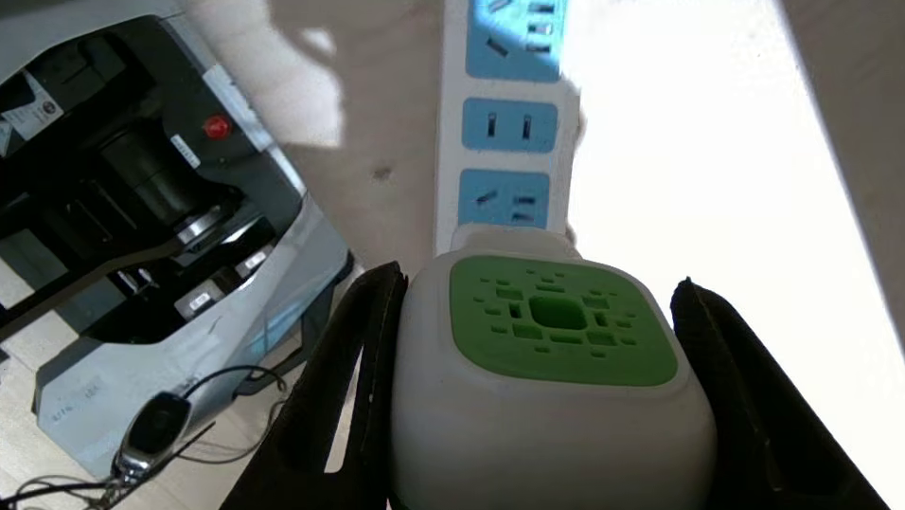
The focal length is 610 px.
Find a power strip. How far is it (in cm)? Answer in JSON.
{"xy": [511, 100], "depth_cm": 24.6}
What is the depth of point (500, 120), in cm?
24.7
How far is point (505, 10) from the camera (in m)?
0.234
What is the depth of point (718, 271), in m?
0.287
